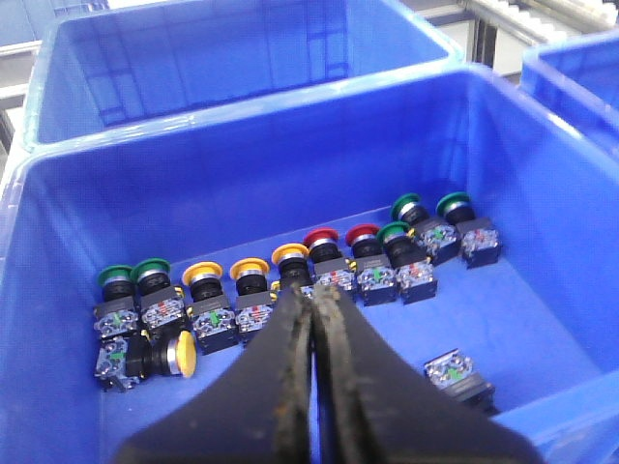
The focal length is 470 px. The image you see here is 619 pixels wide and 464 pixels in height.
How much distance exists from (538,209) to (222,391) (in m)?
0.401

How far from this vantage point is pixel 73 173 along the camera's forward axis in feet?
1.322

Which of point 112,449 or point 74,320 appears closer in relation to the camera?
point 112,449

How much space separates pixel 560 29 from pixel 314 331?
992mm

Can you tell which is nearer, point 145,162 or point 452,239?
point 145,162

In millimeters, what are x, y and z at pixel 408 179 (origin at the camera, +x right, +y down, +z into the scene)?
(110, -35, 530)

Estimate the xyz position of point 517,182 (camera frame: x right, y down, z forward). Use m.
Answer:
(0.187, -0.026, 0.430)

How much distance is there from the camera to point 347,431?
0.071m

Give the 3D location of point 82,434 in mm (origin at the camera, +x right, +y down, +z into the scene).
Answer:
(-165, 163, 347)

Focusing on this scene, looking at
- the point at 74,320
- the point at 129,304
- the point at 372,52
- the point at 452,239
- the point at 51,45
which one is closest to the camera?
the point at 74,320

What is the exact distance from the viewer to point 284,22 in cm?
70.5

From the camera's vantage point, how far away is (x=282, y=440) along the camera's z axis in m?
0.060

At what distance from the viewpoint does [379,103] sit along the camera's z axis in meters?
0.455

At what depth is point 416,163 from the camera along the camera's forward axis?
1.704ft

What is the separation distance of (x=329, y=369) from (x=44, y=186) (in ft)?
1.258

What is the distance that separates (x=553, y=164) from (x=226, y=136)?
10.79 inches

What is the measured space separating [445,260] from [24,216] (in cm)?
37.6

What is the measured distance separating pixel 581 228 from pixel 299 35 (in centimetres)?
50.4

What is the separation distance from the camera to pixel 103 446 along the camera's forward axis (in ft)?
1.217

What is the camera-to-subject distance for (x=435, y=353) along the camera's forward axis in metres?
0.415

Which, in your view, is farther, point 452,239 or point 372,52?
point 372,52

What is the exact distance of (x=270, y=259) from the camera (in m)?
0.501

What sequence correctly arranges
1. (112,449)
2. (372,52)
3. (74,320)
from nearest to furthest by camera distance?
(112,449) → (74,320) → (372,52)
